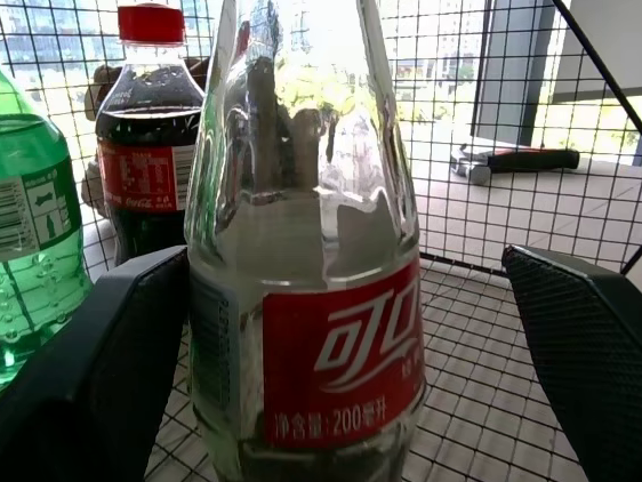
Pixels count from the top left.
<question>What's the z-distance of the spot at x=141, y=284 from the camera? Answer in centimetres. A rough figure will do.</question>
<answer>7 centimetres</answer>
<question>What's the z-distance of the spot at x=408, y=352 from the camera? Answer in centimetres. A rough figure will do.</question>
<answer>9 centimetres</answer>
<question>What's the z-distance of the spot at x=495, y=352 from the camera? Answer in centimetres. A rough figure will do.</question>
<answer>23 centimetres</answer>
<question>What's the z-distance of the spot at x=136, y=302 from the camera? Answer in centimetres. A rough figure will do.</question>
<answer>7 centimetres</answer>
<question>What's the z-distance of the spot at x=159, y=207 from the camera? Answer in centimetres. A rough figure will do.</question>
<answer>22 centimetres</answer>
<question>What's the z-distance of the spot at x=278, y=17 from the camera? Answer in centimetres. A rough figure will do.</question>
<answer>8 centimetres</answer>
